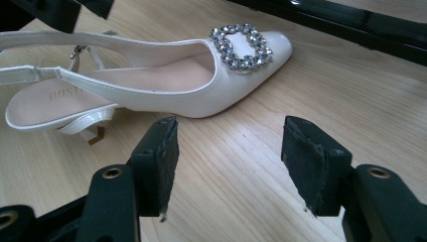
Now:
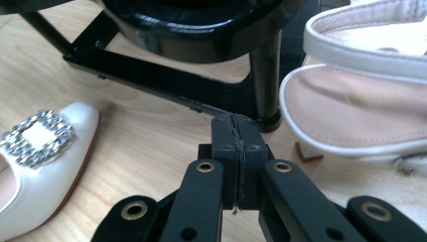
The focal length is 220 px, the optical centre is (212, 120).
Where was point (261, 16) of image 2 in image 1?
out of view
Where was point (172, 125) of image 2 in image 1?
[339, 57]
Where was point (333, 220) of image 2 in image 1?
on the gripper
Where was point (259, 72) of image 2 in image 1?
out of view
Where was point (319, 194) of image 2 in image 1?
on the gripper
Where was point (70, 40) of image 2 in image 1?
out of view
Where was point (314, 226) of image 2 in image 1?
on the gripper
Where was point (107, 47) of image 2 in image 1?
out of view
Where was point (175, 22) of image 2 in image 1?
out of view
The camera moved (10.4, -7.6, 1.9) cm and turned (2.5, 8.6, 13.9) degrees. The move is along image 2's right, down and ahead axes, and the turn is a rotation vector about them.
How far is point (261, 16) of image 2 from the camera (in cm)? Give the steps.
Same point in image 1: out of view, so can't triangulate
Depth ≈ 8.6 cm
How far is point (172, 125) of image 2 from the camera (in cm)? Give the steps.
Same point in image 1: (339, 57)
Lens distortion: small
Corrected for the turn = (339, 57) rotated by (-2.5, -8.6, -13.9) degrees = (281, 48)
Parallax in x = 281 − 172 = 109 px
Pixels from centre = 281 − 212 = 69 px
Depth = (focal length × move right − pixels from centre × move ahead) / parallax = (220 × 10.4 − 69 × 1.9) / 109 = (2288 − 131.1) / 109 = 2156.9 / 109 = 19.8 cm
